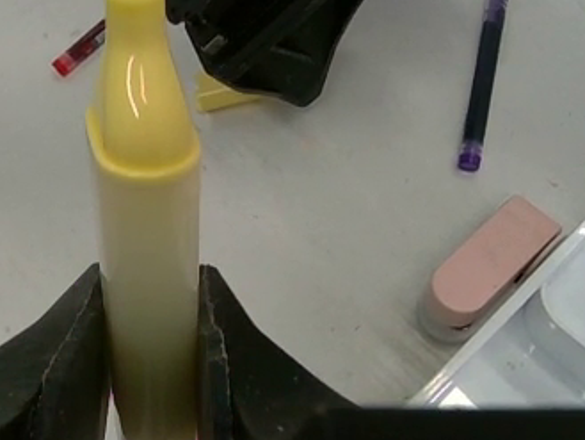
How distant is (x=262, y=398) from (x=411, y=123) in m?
0.279

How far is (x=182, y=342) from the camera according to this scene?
0.366 feet

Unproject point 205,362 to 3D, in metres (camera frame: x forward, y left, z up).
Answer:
(0.095, 0.012, -0.019)

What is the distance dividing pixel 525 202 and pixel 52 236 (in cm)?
22.3

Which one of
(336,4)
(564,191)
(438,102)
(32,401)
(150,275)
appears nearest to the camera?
(32,401)

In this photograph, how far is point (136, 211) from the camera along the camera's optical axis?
0.295 ft

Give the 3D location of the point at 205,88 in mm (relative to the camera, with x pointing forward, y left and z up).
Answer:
(353, 45, 67)

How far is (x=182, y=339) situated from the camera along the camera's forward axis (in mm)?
111

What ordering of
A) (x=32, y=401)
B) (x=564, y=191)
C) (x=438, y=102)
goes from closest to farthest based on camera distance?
(x=32, y=401) < (x=564, y=191) < (x=438, y=102)

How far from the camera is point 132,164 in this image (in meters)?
0.085

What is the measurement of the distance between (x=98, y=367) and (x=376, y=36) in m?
0.294

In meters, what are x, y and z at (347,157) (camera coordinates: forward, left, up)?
(0.343, -0.025, 0.030)

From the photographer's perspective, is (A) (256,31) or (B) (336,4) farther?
(B) (336,4)

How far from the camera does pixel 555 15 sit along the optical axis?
0.356m

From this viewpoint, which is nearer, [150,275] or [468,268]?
[150,275]

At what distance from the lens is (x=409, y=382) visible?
0.994 feet

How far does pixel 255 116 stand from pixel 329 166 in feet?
0.158

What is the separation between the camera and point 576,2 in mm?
357

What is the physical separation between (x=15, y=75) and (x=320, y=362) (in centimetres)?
24.1

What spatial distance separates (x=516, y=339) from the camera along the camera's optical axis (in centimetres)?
30.3

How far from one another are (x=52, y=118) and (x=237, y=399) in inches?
12.99

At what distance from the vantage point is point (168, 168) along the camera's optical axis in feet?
0.284
